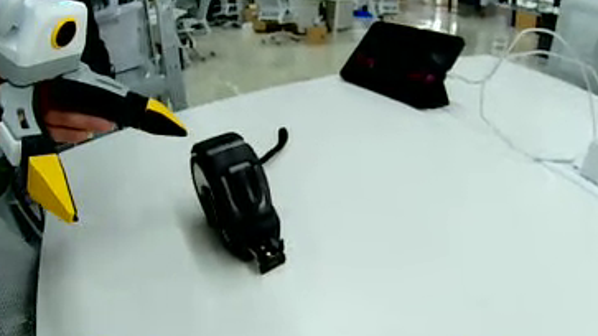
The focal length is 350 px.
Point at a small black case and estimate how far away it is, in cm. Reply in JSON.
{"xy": [234, 193], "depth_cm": 25.0}
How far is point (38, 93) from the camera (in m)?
0.217
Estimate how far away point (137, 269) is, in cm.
26.3
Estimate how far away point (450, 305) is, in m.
0.222
